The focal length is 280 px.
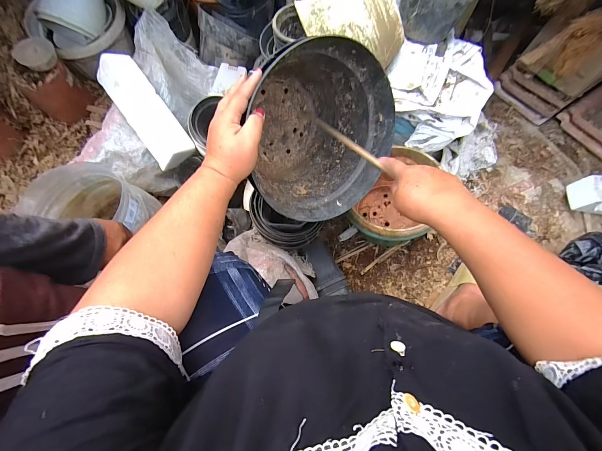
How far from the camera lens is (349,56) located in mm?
440

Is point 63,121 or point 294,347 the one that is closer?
point 294,347

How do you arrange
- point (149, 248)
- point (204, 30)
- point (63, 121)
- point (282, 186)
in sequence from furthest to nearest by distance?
1. point (63, 121)
2. point (204, 30)
3. point (282, 186)
4. point (149, 248)

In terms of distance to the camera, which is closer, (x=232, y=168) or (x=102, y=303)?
(x=102, y=303)

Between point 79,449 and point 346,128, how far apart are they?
22.19 inches

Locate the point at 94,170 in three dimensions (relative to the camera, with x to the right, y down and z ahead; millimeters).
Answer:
(-440, -117, 605)

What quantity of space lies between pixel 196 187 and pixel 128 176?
0.505 meters

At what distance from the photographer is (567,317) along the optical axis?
0.848ft

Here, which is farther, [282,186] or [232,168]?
[282,186]

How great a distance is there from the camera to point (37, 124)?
86.7 cm

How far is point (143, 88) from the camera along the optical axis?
2.331 ft

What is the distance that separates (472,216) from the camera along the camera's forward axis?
0.320 m

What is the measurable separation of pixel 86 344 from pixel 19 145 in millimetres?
972

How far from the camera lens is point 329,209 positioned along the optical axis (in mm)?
530

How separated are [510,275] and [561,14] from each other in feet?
2.657

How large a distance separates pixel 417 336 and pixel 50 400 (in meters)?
0.292

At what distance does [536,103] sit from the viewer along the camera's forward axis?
87.6 centimetres

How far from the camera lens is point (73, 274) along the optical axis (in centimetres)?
41.3

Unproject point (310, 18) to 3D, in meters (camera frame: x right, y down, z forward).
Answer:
(0.018, -0.397, 0.544)

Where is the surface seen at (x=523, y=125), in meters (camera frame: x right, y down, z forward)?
(0.704, -0.318, 0.900)

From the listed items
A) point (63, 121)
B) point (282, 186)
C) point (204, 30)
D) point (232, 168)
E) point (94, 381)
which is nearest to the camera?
point (94, 381)

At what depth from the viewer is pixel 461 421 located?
0.188 metres

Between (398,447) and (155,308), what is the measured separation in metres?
0.238
